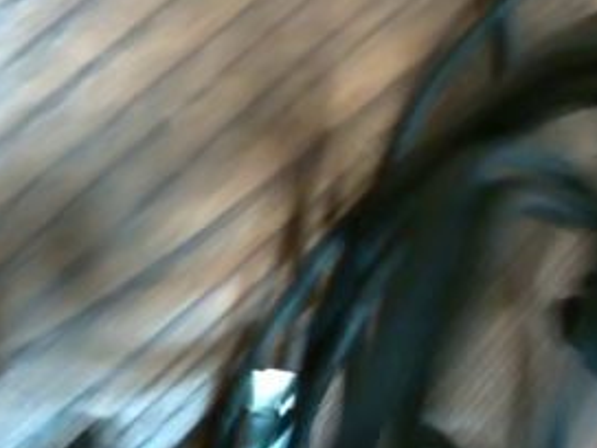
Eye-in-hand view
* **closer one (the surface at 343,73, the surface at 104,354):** surface at 104,354
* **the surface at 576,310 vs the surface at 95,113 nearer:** surface at 95,113
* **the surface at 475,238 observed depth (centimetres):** 16.7
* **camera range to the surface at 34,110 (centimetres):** 10.0
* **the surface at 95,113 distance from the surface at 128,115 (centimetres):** 0.5
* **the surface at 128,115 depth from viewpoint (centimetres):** 11.0
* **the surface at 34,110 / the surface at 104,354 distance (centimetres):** 4.1
